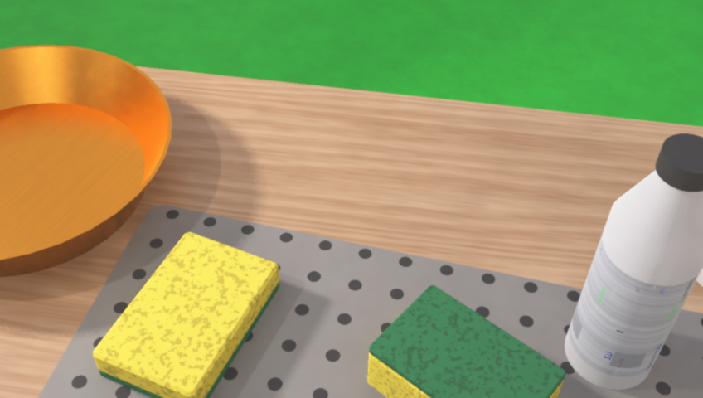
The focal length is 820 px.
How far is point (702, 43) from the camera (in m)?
2.10
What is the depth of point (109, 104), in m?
0.70
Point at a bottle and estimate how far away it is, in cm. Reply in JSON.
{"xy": [642, 270], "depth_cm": 44.6}
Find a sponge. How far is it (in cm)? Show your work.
Location: (188, 320)
Edges: (140, 392), (232, 247)
Span in the image = √((232 − 140)² + (392 − 247)²) = 172 px
Real span ≈ 11.5 cm
Distance from the camera = focal length × real span ÷ span in the image = 820 × 11.5 ÷ 172 = 54.8 cm
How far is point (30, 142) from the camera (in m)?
0.68
